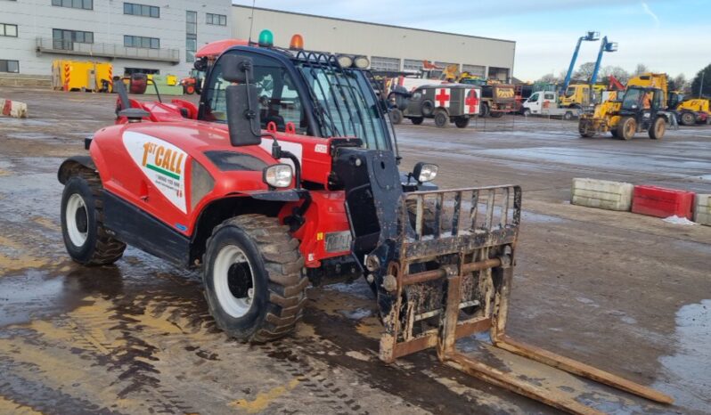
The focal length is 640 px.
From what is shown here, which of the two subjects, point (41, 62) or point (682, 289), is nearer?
point (682, 289)

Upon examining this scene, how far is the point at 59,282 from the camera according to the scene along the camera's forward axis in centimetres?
577

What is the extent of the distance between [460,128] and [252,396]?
31.5 m

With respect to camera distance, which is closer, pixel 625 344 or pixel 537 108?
pixel 625 344

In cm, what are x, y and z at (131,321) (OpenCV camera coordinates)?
(-171, 87, 492)

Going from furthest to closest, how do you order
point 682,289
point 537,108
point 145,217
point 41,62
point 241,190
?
point 41,62, point 537,108, point 682,289, point 145,217, point 241,190

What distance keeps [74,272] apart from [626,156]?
20326 mm

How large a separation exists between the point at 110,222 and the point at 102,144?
29.7 inches

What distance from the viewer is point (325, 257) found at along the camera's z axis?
185 inches

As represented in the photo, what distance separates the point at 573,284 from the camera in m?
6.70

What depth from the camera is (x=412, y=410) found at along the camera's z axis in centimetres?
372

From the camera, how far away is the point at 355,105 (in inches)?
213

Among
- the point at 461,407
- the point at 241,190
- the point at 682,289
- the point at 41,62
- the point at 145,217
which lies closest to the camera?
the point at 461,407

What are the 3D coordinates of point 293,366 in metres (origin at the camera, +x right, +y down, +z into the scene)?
(-0.41, 1.04, 4.23)

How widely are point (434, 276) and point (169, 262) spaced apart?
229 cm

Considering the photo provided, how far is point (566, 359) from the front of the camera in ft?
14.5

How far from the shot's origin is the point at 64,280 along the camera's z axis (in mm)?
5848

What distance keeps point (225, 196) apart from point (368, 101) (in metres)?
1.68

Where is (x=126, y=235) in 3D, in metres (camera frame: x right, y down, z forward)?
(-1.99, 0.24, 5.62)

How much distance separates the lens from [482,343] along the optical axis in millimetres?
4848

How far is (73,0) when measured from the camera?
203 feet

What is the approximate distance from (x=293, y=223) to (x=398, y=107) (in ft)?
6.67

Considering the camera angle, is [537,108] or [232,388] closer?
[232,388]
